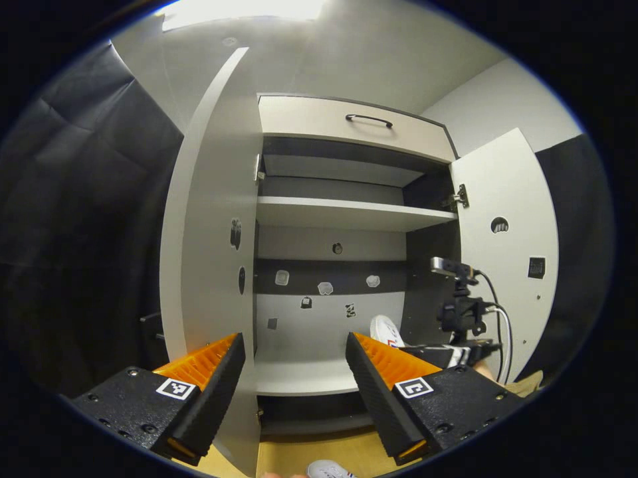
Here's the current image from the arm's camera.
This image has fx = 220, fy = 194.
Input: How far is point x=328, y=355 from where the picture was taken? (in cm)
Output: About 53.4 cm.
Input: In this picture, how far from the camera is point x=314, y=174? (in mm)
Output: About 584 mm.
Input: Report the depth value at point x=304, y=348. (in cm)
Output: About 52.9 cm.
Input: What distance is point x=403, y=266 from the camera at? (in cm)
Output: About 60.8 cm.
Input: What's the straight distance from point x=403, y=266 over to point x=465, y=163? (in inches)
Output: About 15.0 in.
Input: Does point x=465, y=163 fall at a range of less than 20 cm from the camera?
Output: No.
